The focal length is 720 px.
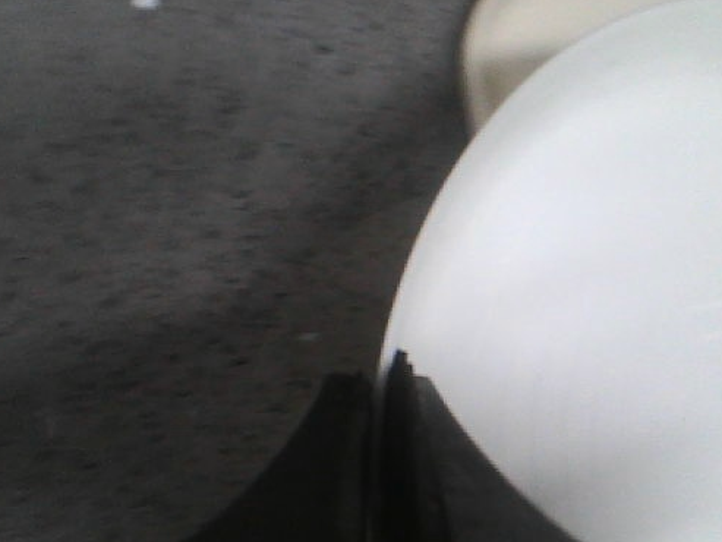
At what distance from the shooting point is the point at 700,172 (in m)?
0.184

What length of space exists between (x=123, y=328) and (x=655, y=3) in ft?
0.648

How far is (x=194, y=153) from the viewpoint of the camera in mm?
189

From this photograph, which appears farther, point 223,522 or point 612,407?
point 612,407

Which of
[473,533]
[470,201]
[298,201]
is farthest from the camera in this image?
[298,201]

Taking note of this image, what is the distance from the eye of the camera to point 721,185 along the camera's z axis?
0.609ft

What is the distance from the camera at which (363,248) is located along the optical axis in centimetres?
19.7

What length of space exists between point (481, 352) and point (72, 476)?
98 millimetres

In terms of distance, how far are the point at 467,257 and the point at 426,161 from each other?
5.0cm

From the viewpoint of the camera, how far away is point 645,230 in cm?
18.0

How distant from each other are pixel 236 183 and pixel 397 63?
0.198 ft

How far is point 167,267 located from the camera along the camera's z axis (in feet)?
0.598

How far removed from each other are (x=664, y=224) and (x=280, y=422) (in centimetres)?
11.0

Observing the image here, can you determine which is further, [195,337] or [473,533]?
[195,337]

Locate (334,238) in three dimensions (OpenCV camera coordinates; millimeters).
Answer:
(-7, -9, 195)

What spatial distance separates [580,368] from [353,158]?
0.271 feet

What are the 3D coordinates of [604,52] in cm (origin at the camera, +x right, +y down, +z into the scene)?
(5.8, -5.2, 16.9)

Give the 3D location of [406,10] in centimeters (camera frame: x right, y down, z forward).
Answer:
(1.4, -7.7, 21.3)

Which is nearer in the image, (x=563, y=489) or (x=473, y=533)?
(x=473, y=533)

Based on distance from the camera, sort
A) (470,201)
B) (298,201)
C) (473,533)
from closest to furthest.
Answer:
(473,533), (470,201), (298,201)

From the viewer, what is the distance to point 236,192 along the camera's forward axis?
190 millimetres

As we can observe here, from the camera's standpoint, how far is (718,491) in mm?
188

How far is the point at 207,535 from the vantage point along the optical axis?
7.3 centimetres
